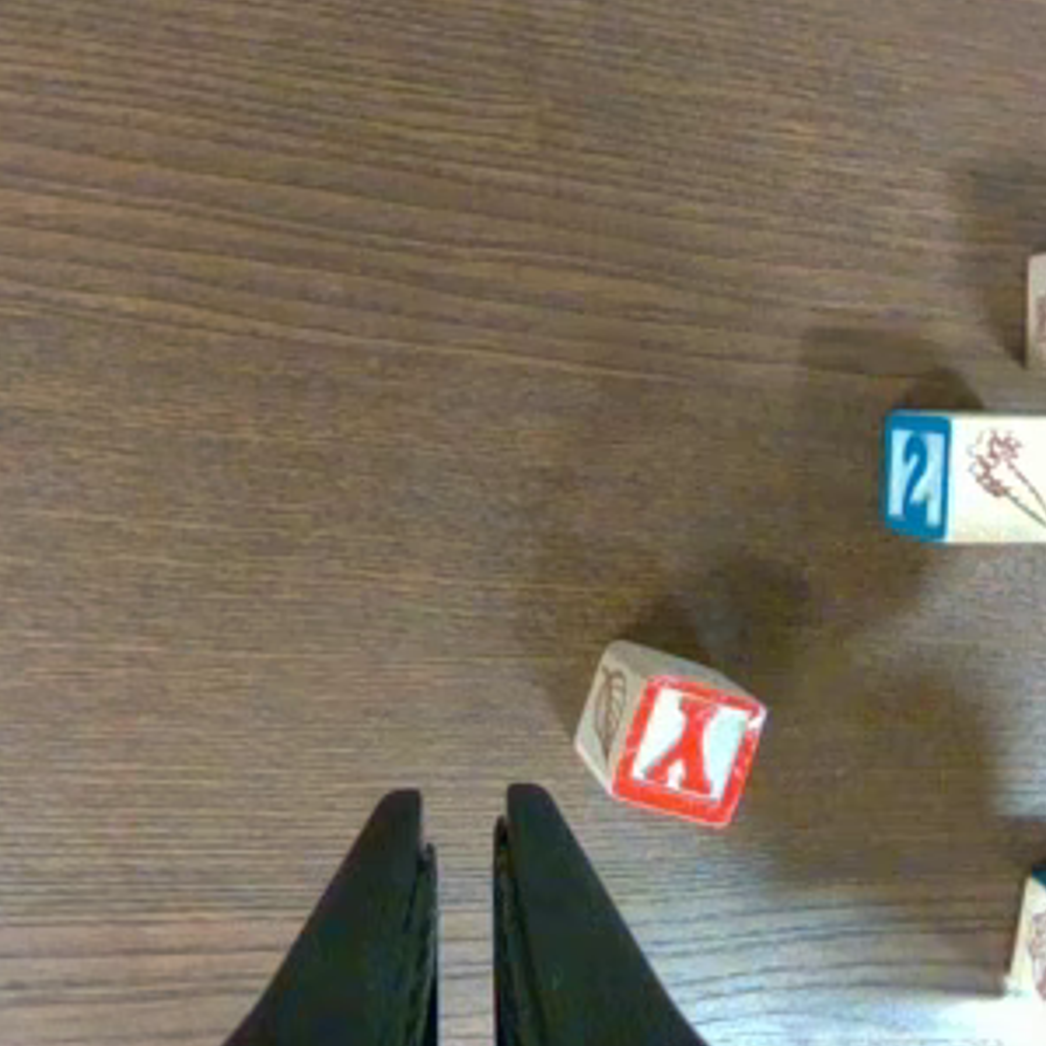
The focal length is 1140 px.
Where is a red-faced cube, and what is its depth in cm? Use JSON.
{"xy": [669, 722], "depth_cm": 25.5}
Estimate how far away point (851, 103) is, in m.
0.284
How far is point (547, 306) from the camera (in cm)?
27.5
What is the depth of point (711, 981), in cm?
29.6
